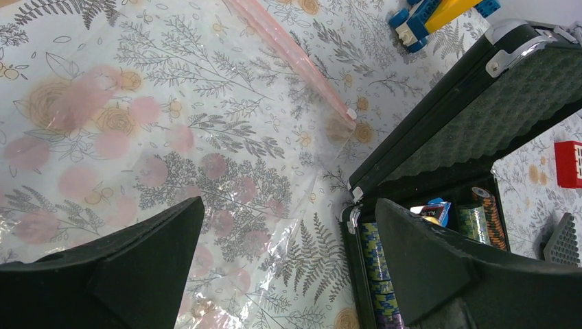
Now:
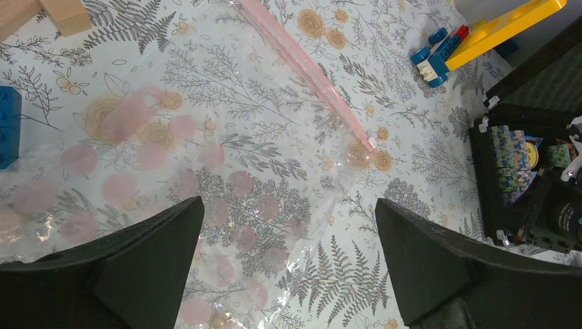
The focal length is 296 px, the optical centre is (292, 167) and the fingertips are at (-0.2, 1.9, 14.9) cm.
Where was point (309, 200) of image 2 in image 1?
[288, 178]
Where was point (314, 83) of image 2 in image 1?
[287, 53]
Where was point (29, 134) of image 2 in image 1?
out of view
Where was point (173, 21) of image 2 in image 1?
out of view
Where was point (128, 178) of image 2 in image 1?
[88, 170]
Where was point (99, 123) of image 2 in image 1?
[46, 111]
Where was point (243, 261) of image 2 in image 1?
[223, 247]
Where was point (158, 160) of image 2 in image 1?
[120, 147]
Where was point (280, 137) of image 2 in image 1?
[253, 114]
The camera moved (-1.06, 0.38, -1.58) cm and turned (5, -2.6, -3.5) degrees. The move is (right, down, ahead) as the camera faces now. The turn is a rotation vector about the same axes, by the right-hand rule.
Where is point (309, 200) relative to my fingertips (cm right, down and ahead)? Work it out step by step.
Same point in image 1: (288, 178)
Lens distortion: small
Corrected for the turn = (288, 178) rotated by (-5, 2.6, 3.5) degrees = (300, 204)
Parallax in x = 300 − 309 = -9 px, too small to triangulate
Depth ≈ 34.4 cm
Right of the camera = (x − centre x) × depth ÷ focal length = (309 − 292) × 34.4 ÷ 296 = 2.0 cm
Down from the camera = (y − centre y) × depth ÷ focal length = (200 − 167) × 34.4 ÷ 296 = 3.8 cm
Offset = (right, down, depth) − fingertips = (2.0, 3.8, 34.4) − (-0.2, 1.9, 14.9) = (2.2, 1.9, 19.5) cm
Between the fingers? no
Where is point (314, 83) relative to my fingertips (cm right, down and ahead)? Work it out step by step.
Same point in image 1: (287, 53)
Lens distortion: small
Corrected for the turn = (287, 53) rotated by (-5, 2.6, 3.5) degrees = (306, 82)
Parallax in x = 306 − 314 = -8 px, too small to triangulate
Depth ≈ 37.1 cm
Right of the camera = (x − centre x) × depth ÷ focal length = (314 − 292) × 37.1 ÷ 296 = 2.8 cm
Down from the camera = (y − centre y) × depth ÷ focal length = (83 − 167) × 37.1 ÷ 296 = -10.5 cm
Offset = (right, down, depth) − fingertips = (2.8, -10.5, 37.1) − (-0.2, 1.9, 14.9) = (3.0, -12.4, 22.2) cm
Between the fingers? no
